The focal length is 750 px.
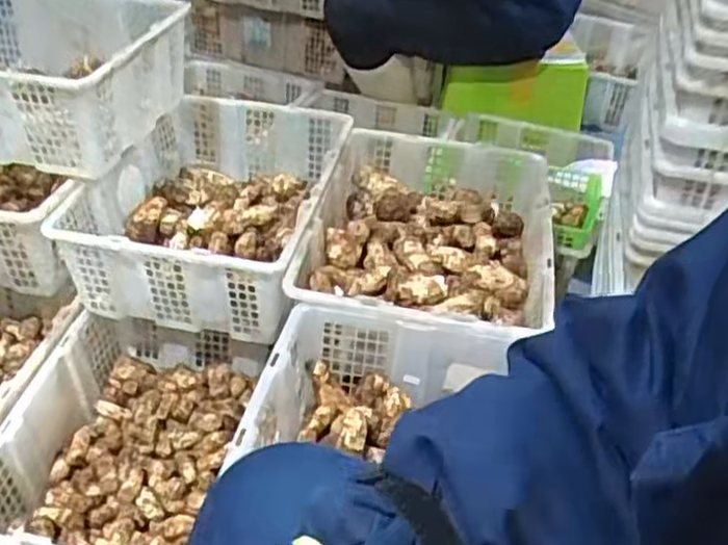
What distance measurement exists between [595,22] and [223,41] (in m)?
1.12

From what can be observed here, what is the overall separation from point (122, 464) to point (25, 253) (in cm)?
31.8

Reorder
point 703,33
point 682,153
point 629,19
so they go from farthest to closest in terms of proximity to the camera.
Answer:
point 629,19, point 682,153, point 703,33

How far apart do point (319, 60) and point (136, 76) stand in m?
0.55

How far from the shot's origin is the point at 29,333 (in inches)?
46.88

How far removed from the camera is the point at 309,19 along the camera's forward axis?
4.658ft

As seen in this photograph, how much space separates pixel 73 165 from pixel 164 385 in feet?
1.14

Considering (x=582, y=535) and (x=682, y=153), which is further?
(x=682, y=153)

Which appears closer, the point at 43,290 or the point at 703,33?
the point at 703,33

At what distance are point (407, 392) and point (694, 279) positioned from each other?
0.65 metres

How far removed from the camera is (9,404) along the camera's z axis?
0.97 metres

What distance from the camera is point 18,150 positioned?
102.2 cm

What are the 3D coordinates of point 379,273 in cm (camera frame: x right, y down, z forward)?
(2.2, 0.1, 107.6)

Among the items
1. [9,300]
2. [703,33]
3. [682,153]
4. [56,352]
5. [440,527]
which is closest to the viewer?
[440,527]

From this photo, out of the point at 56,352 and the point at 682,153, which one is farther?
the point at 56,352

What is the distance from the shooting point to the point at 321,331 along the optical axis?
0.94 meters

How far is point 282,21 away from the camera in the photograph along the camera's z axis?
1.45m

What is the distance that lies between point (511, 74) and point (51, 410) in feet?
3.72

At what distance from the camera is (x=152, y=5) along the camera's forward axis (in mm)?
1054

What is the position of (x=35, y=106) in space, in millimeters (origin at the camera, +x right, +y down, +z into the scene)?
(-423, -214, 968)

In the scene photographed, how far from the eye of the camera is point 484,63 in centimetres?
155.2

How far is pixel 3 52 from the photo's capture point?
121.2 cm

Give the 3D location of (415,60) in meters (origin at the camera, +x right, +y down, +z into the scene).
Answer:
(0.100, -0.413, 1.462)
